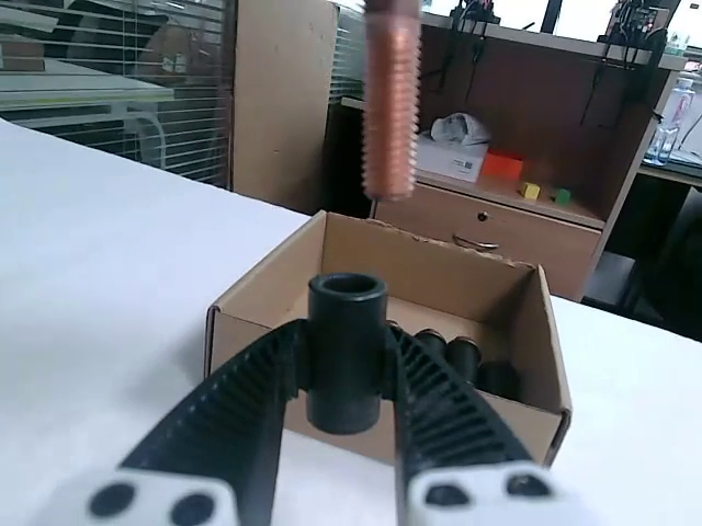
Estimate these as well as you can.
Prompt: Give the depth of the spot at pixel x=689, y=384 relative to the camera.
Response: 305 millimeters.

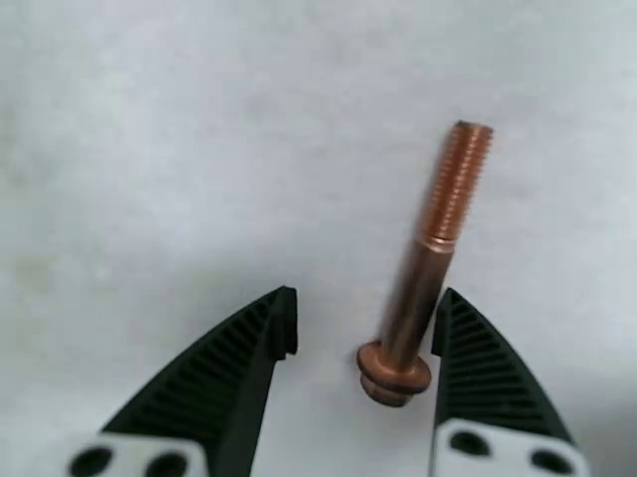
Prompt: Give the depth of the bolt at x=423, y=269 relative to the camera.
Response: 125 millimeters.

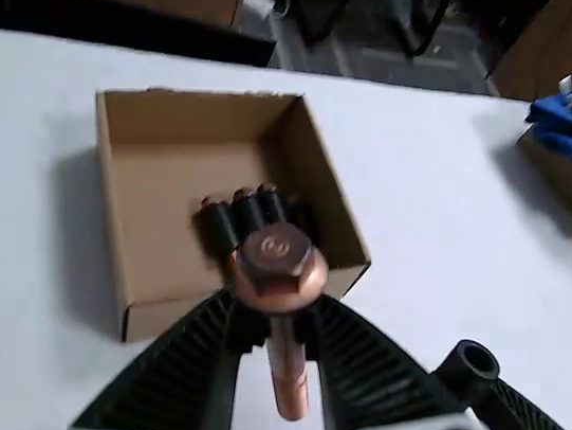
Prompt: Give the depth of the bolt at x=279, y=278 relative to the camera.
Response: 110 millimeters.

